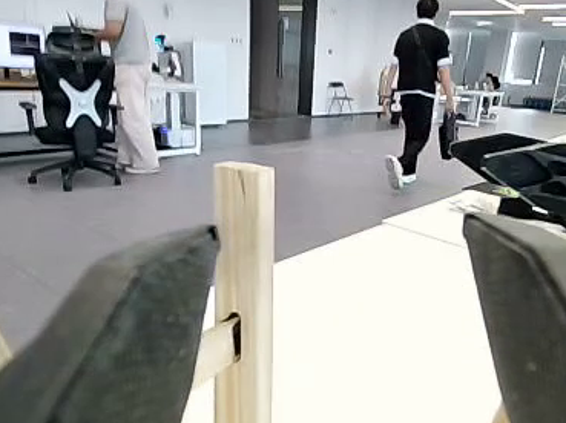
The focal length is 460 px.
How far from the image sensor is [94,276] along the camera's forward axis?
0.07 m

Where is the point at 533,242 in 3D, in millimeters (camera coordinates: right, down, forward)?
(38, 5, 69)

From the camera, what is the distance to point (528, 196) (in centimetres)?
19.0

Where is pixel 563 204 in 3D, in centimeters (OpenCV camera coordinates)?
(11.3, -0.3, 18.2)

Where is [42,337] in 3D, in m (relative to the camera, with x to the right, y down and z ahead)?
(-0.031, 0.016, 0.062)

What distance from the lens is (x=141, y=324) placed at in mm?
68

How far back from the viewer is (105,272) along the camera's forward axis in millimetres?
72

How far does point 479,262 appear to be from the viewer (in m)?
0.09

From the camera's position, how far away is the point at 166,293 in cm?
7.6

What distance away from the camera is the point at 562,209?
182 millimetres

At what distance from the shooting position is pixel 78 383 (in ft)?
0.18

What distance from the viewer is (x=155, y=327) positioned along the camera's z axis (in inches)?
2.84
